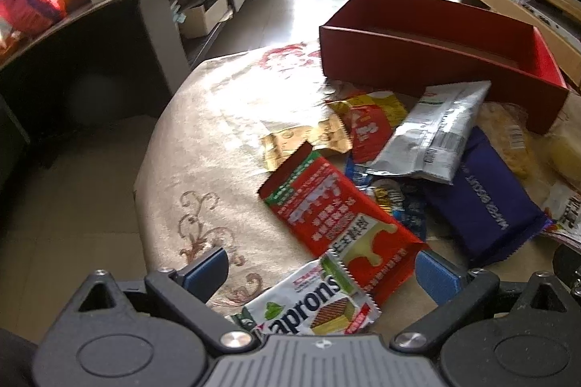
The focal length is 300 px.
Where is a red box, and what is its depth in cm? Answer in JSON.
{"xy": [401, 42], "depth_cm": 26.2}
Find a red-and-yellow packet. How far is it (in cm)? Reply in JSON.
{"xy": [308, 192], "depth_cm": 21.9}
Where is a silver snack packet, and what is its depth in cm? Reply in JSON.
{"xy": [425, 147], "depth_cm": 20.8}
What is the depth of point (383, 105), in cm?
26.5
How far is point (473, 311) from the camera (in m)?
0.070
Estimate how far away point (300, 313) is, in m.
0.168
